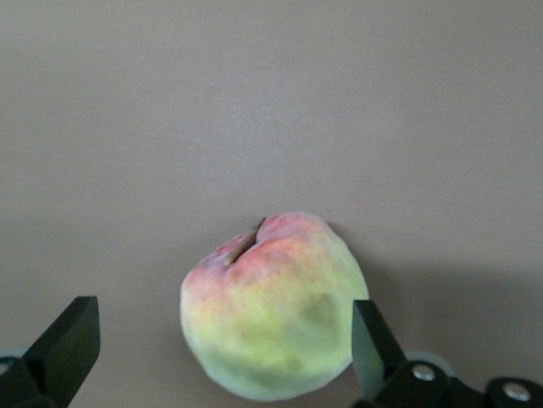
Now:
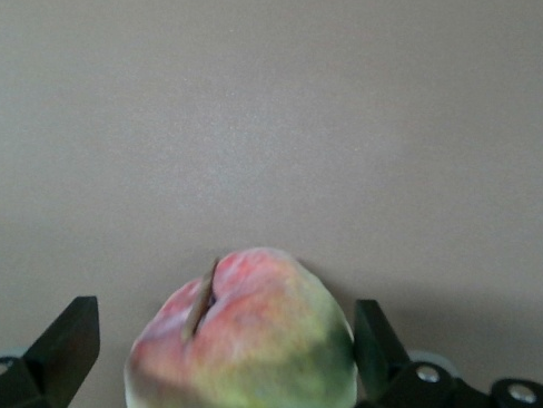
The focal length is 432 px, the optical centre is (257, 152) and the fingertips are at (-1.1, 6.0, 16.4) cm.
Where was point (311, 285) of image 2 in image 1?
[333, 242]
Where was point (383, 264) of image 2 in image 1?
[388, 229]
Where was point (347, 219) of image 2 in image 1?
[355, 192]
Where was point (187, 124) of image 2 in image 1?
[211, 118]
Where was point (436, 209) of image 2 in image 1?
[431, 179]
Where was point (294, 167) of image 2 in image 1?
[306, 151]
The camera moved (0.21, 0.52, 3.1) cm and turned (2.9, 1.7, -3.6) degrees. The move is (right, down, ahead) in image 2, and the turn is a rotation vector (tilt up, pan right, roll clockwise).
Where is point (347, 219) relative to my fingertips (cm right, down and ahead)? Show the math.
Match in image 1: (355, 192)
Lens distortion: small
Corrected for the turn = (355, 192) rotated by (-2.9, -1.7, 3.6) degrees = (339, 220)
Parallax in x = 339 − 347 = -8 px, too small to triangulate
Depth ≈ 19.0 cm
Right of the camera = (x − centre x) × depth / focal length = (347 − 257) × 19.0 / 432 = 4.0 cm
Down from the camera = (y − centre y) × depth / focal length = (219 − 152) × 19.0 / 432 = 2.9 cm
Offset = (right, down, depth) − fingertips = (4.0, 2.9, 19.0) − (-1.1, 6.0, 16.4) = (5.1, -3.1, 2.6) cm
Would the fingertips close on that exact spot? no
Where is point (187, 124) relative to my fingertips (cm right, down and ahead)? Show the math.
Match in image 1: (211, 118)
Lens distortion: small
Corrected for the turn = (211, 118) rotated by (-2.9, -1.7, 3.6) degrees = (200, 137)
Parallax in x = 200 − 187 = 13 px
Pixels from centre = 200 − 257 = -57 px
Depth = (focal length × move right − pixels from centre × move ahead) / parallax = (432 × 0.21 − (-57) × 3.1) / 13 = (90.72 − (-176.7)) / 13 = 267.42 / 13 = 20.6 cm
Right of the camera = (x − centre x) × depth / focal length = (187 − 257) × 20.6 / 432 = -3.3 cm
Down from the camera = (y − centre y) × depth / focal length = (124 − 152) × 20.6 / 432 = -1.3 cm
Offset = (right, down, depth) − fingertips = (-3.3, -1.3, 20.6) − (-1.1, 6.0, 16.4) = (-2.2, -7.3, 4.2) cm
Would the fingertips close on that exact spot? no
